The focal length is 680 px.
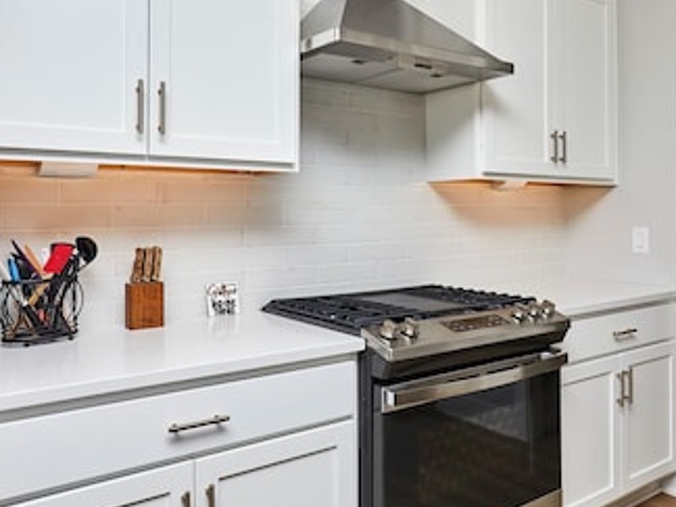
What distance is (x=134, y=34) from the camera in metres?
1.77

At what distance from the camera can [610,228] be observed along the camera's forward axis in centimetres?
314

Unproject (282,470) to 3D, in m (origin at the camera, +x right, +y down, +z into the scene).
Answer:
(-0.13, 0.53, 1.74)

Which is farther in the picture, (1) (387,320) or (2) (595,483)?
(2) (595,483)

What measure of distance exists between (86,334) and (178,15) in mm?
916

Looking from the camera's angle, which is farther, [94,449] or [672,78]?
[672,78]

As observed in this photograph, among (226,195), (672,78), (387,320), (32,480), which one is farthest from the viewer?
(672,78)

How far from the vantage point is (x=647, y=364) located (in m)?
2.72

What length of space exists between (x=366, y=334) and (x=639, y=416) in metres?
1.48

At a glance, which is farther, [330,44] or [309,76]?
[309,76]

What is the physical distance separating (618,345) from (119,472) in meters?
1.88

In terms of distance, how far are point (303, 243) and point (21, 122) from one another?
1058 mm

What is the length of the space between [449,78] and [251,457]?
4.95 ft

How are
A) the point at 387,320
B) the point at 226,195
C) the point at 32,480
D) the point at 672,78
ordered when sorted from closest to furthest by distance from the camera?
the point at 32,480, the point at 387,320, the point at 226,195, the point at 672,78

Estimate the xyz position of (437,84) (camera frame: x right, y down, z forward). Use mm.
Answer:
(385, -654, 2560)

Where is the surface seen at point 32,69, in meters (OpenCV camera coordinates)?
(-0.72, -0.44, 1.65)

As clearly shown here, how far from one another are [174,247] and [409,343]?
2.73ft

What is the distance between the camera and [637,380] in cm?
268

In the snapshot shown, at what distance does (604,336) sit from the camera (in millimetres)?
2520

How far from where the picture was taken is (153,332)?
6.52 feet

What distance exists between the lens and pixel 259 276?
2367 millimetres

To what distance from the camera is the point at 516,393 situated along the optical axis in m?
2.13

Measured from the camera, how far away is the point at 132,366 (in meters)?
1.57
